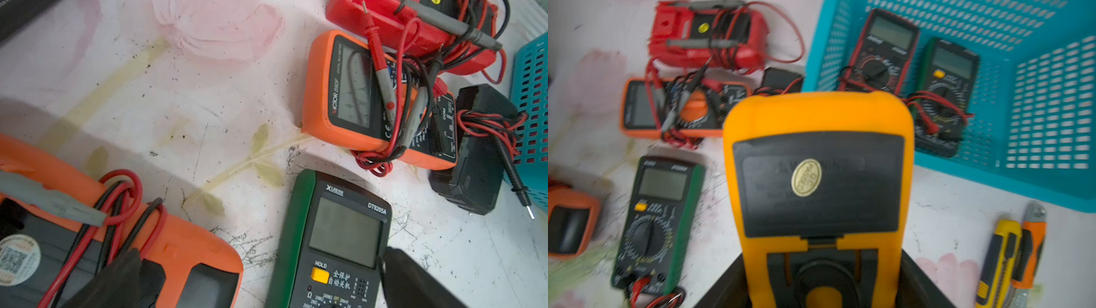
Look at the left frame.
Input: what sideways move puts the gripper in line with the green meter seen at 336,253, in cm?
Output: right by 5.5 centimeters
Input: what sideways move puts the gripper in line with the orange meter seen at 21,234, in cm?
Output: left by 11.1 centimeters
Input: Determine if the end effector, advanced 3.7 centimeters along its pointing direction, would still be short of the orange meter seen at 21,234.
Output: no
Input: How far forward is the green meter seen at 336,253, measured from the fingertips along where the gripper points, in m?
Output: around 0.067 meters
